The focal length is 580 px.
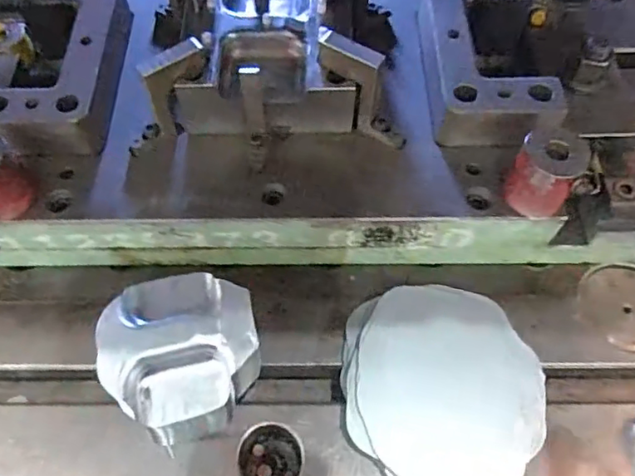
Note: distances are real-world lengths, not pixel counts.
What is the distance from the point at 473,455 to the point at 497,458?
0.018 m

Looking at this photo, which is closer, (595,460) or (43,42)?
(595,460)

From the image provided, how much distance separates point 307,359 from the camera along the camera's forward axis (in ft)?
1.684

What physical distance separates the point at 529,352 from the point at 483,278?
0.306 ft

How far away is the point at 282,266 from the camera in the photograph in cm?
56.4

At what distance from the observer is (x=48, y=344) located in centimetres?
50.4

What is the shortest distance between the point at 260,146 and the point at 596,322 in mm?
338

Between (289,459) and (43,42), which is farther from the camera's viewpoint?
(43,42)

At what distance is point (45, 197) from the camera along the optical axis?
48.7cm

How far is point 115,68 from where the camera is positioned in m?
0.536

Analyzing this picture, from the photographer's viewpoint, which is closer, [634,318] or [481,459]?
[481,459]

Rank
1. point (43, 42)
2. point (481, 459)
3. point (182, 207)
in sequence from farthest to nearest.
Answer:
point (43, 42) > point (182, 207) > point (481, 459)

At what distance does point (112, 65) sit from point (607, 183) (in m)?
0.453

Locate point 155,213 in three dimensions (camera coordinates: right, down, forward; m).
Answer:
(-0.139, -0.022, 0.488)

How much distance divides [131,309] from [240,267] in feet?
0.460

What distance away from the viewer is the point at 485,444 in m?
0.445

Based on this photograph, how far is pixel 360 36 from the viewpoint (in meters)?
0.543

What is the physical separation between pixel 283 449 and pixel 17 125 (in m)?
0.361

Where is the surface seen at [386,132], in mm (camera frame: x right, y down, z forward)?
(59, -92, 502)

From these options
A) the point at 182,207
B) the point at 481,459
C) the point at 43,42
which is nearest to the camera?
the point at 481,459

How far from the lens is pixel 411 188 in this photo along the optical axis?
499mm

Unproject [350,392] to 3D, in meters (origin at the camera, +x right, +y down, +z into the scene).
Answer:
(0.026, 0.123, 0.465)

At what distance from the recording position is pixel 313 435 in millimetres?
483
